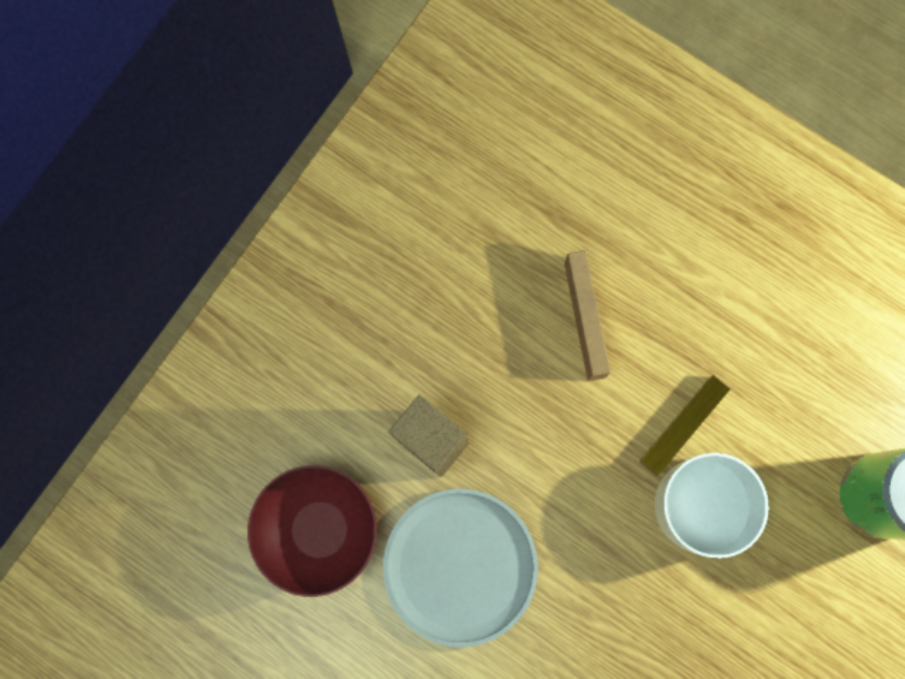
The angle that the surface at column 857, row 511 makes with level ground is 90°.
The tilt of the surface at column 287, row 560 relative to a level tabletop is 42°.
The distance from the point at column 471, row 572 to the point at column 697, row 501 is 205 millimetres.
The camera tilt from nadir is 9°.
